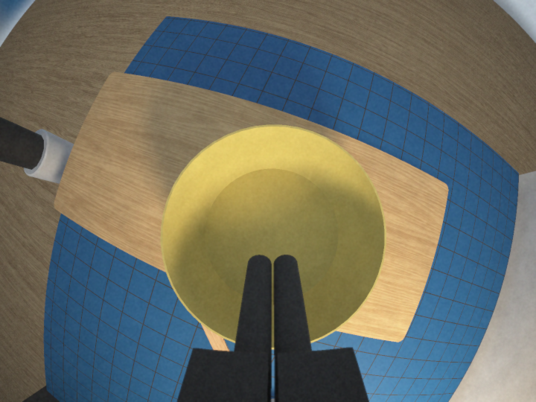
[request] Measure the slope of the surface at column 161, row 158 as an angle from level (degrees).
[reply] 0°
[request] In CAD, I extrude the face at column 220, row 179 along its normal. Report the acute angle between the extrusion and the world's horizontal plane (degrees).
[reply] 25°
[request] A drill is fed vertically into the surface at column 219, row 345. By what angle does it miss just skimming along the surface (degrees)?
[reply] 90°
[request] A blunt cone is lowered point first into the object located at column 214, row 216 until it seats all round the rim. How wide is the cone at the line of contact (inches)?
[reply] 8.2 in
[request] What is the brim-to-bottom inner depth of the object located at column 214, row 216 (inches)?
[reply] 3.4 in
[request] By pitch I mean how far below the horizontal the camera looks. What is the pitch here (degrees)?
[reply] 84°
